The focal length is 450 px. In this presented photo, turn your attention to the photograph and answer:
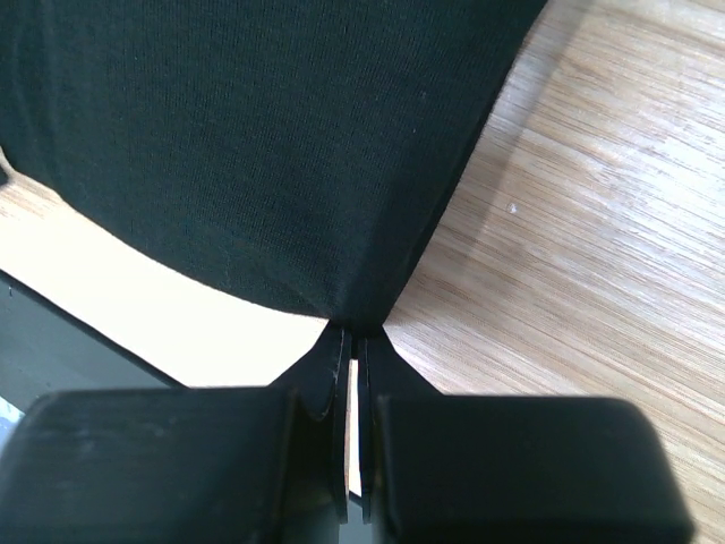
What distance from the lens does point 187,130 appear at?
0.144 m

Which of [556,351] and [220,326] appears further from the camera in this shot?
[220,326]

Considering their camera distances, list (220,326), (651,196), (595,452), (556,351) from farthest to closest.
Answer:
(220,326)
(556,351)
(651,196)
(595,452)

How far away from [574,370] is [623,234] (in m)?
0.045

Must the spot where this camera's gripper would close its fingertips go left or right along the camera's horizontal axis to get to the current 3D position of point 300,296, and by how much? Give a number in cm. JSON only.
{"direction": "left", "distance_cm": 2.0}

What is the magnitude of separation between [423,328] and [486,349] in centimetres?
2.2

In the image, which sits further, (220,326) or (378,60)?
(220,326)

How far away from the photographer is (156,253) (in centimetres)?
17.4

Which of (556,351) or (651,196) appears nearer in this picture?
(651,196)

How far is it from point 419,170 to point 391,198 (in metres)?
0.011

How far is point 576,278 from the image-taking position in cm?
12.3

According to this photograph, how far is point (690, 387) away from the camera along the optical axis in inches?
4.85

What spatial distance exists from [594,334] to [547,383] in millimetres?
23

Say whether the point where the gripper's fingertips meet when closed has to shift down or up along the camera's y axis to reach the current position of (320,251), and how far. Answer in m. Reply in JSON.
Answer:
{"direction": "up", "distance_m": 0.025}

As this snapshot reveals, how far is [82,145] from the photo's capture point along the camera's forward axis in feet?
0.543

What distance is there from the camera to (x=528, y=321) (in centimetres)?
13.4

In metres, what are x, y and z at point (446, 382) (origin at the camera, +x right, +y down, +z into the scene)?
(0.029, 0.039, 0.155)

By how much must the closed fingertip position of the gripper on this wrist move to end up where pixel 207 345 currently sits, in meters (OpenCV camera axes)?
(-0.066, 0.015, 0.047)

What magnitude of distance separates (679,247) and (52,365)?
302mm

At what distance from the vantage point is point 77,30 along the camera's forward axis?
0.469 ft

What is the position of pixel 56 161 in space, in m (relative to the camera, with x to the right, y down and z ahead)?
(-0.124, -0.044, 0.176)

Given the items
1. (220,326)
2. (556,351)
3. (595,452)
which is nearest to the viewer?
(595,452)

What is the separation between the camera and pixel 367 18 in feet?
0.369

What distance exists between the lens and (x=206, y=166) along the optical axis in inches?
5.77

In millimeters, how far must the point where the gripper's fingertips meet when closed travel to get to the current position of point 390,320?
12

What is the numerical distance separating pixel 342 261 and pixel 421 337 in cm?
3.8

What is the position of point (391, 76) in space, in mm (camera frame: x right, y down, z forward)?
(7, -51, 116)
